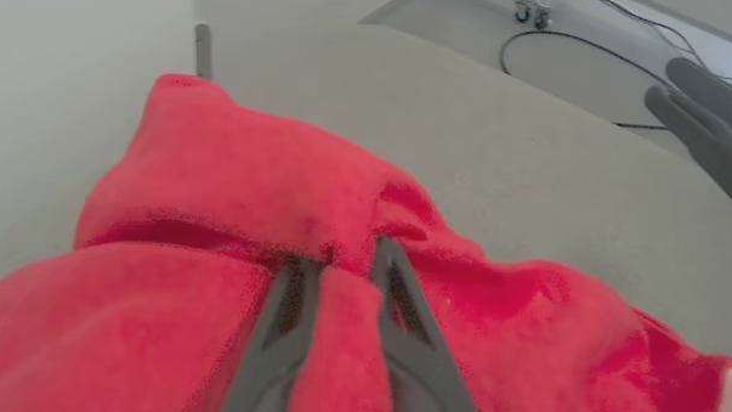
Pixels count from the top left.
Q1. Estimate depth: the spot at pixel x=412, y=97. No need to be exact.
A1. Roughly 0.54 meters.

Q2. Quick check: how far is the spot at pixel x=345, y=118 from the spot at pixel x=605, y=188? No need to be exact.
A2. About 0.22 meters.

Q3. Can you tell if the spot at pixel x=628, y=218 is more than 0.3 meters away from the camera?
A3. yes

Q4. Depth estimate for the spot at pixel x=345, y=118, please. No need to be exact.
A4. That's 0.50 meters.

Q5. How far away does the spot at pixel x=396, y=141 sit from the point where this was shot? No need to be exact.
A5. Depth: 0.49 meters.

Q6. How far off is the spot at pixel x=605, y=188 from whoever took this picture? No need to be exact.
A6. The depth is 0.49 meters.

